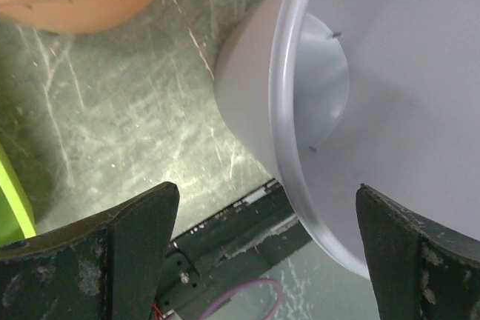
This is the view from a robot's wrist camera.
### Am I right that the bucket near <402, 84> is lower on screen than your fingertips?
No

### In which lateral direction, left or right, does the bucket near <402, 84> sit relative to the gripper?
Right

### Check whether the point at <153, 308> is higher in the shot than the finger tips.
No

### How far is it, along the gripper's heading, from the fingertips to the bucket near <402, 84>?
19.4 centimeters

